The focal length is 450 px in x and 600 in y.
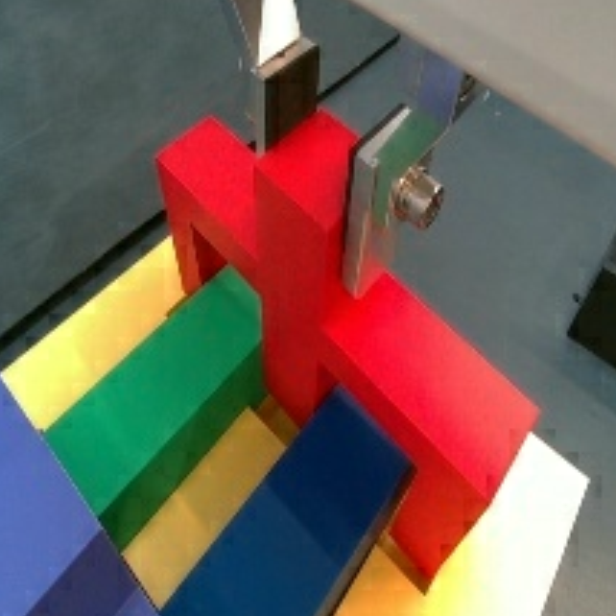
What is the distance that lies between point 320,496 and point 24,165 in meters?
0.266

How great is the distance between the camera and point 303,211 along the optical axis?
0.412 feet

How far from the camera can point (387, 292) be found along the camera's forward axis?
157 mm

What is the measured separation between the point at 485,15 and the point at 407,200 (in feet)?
0.166

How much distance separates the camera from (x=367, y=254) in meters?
0.127

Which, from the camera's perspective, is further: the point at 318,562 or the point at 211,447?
the point at 211,447

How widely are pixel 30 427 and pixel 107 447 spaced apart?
2.7 centimetres

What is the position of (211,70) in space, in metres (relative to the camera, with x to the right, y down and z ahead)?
(-0.082, -0.152, 0.383)

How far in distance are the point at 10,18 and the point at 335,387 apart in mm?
290

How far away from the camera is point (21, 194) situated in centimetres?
29.3

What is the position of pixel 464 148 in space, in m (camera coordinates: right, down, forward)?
(0.147, -0.112, 0.428)

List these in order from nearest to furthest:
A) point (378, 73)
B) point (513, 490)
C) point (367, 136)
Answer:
point (367, 136), point (513, 490), point (378, 73)

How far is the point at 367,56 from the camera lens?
0.500 m

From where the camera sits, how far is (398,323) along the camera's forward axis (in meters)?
0.151

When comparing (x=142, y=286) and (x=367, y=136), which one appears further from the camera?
(x=142, y=286)

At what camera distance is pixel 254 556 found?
14.9 cm

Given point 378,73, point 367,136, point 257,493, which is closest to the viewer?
point 367,136

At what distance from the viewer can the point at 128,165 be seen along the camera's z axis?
33.6 cm

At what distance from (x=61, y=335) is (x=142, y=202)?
137 millimetres

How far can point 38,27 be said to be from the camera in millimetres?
303

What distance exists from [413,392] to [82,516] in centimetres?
9.4

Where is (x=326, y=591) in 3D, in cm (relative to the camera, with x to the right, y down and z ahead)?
(0.6, 6.9, 14.4)

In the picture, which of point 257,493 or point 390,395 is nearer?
point 390,395
